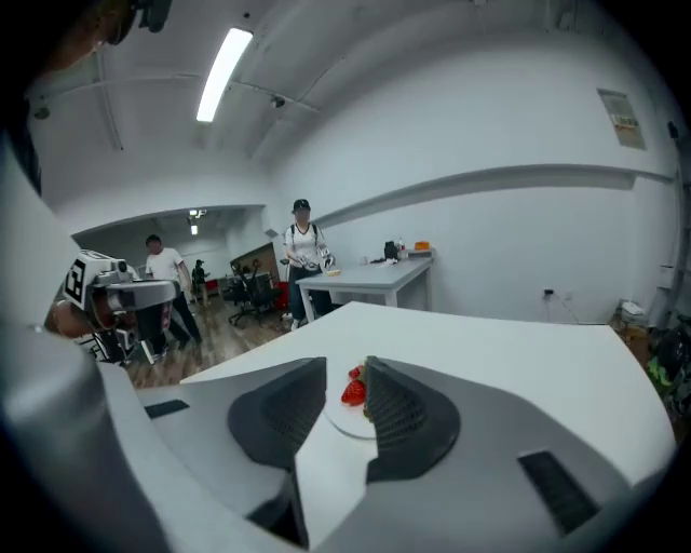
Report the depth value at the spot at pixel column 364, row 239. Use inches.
approximately 79.9 in
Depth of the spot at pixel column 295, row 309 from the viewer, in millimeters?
approximately 1916 mm
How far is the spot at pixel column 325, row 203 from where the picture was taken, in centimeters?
approximately 216.1 cm
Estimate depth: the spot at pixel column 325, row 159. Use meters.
approximately 1.955 m
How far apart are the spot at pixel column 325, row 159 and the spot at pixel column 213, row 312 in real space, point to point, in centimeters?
approximately 400.8 cm
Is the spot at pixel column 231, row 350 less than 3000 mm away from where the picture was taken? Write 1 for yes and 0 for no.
1
